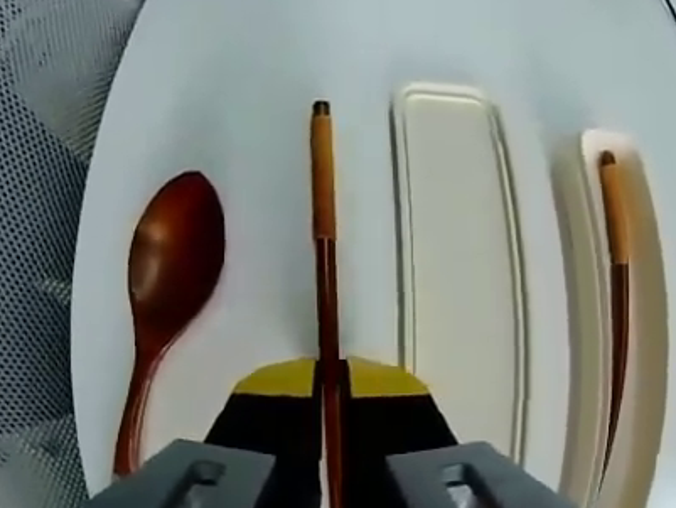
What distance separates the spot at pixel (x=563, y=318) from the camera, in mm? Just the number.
140
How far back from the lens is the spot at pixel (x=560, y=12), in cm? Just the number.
18.6
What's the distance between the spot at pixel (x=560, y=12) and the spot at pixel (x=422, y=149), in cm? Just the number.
19.1
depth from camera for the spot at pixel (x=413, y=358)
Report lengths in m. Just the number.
0.134
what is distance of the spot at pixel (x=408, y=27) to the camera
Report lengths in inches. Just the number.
6.6
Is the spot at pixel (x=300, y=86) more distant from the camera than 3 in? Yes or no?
Yes
